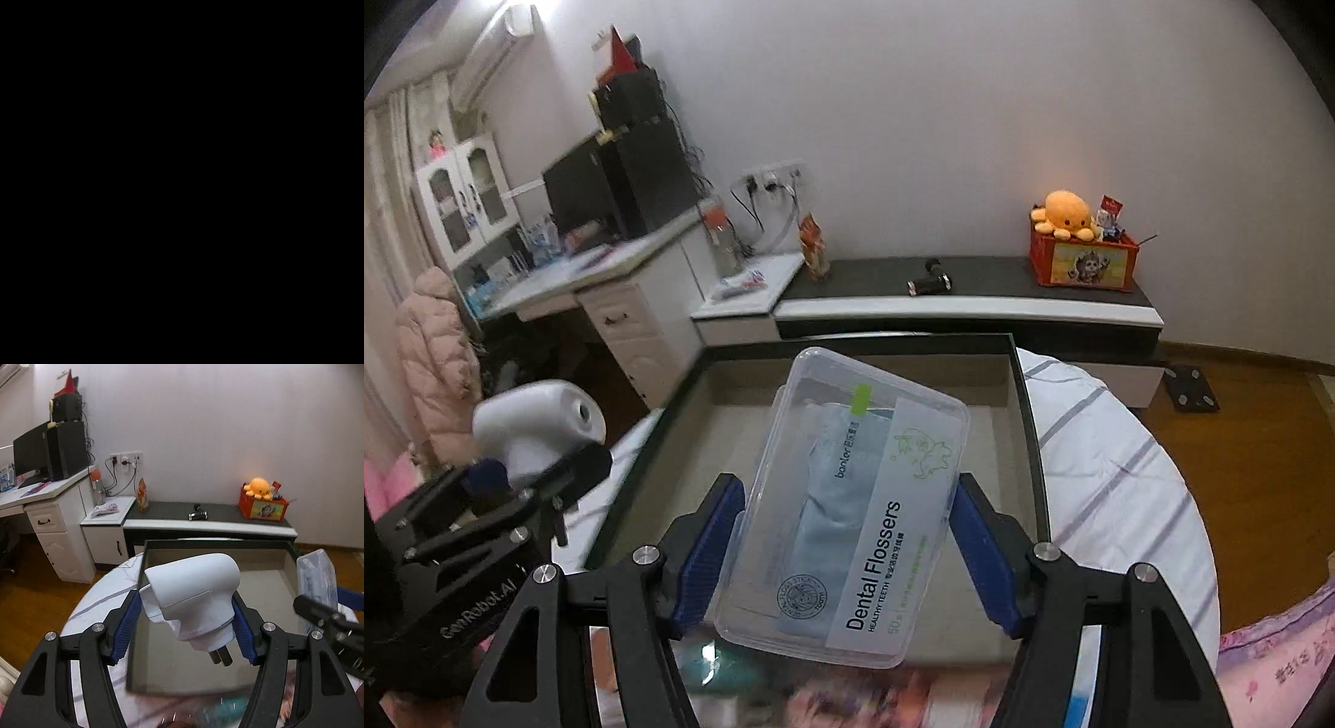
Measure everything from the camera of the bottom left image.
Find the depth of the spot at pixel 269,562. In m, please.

Approximately 0.322 m.

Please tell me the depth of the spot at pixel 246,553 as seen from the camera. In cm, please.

Roughly 31.3 cm.

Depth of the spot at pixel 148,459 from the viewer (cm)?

Looks like 109.4 cm.

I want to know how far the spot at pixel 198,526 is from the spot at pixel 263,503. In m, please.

That's roughly 0.486 m.

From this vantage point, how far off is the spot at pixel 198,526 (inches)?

About 39.9 in.

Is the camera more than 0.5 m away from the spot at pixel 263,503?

yes

